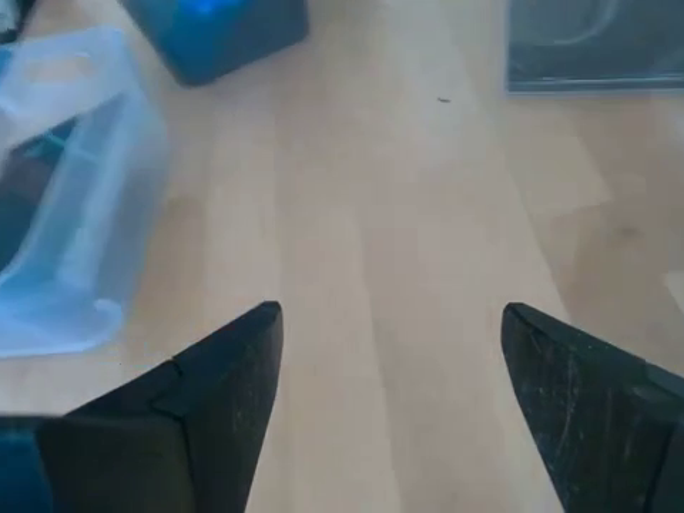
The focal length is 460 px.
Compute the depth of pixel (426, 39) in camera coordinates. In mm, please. Depth: 347 millimeters.
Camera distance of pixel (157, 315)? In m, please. I'd estimate 0.263 meters.
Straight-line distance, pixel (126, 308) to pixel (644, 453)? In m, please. Roughly 0.265 meters in a straight line.
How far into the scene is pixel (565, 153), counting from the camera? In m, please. Roughly 0.265 meters from the viewpoint.
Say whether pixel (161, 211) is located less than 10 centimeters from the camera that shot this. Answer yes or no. no
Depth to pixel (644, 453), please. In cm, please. Pixel (644, 453) sits about 6.3 centimeters away.
